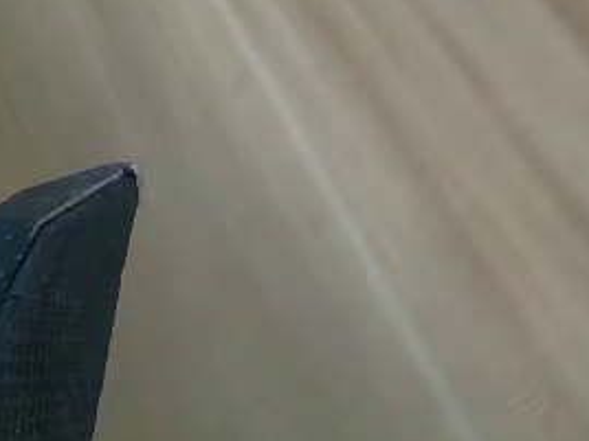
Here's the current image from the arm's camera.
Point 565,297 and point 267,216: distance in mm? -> 80 mm
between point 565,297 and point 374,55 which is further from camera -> Point 374,55
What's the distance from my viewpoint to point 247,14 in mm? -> 263 mm
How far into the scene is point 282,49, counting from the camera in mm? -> 255 mm
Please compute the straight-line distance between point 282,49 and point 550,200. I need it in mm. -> 90 mm
